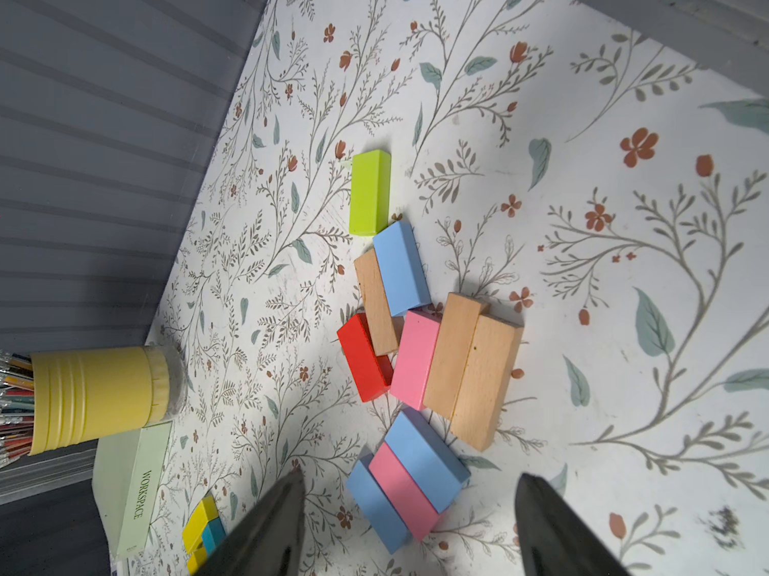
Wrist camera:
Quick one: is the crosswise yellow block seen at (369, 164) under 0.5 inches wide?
No

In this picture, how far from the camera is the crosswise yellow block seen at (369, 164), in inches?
10.5 inches

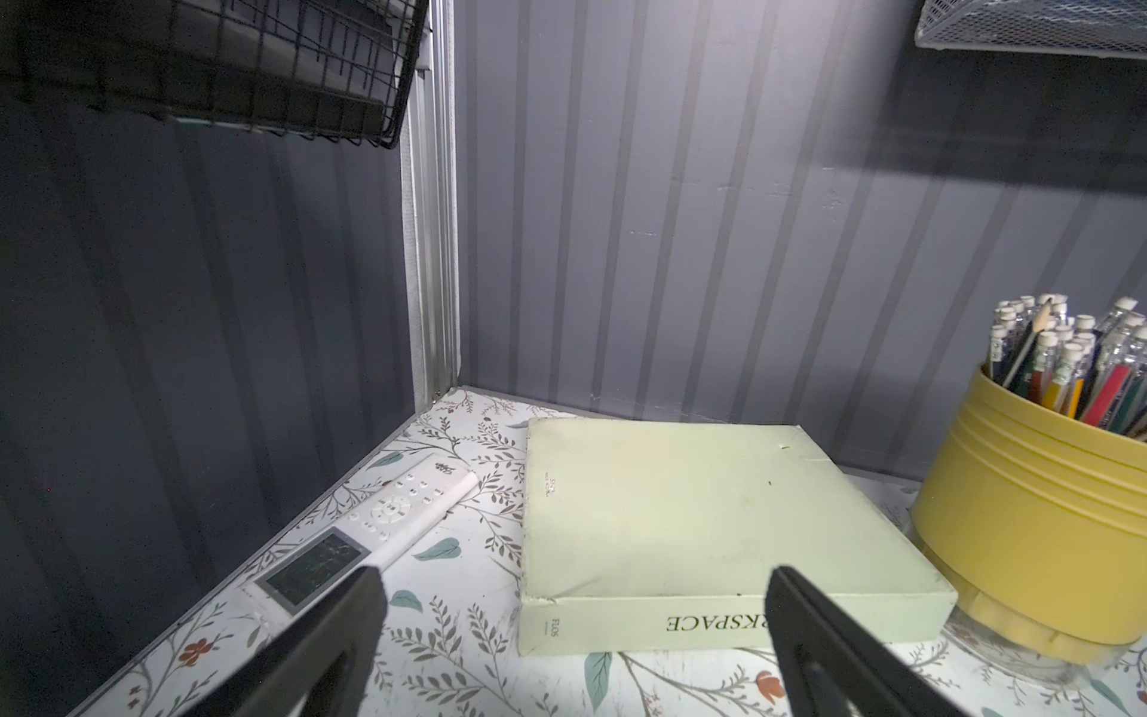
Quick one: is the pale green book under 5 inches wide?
No

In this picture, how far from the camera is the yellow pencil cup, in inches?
8.7 inches

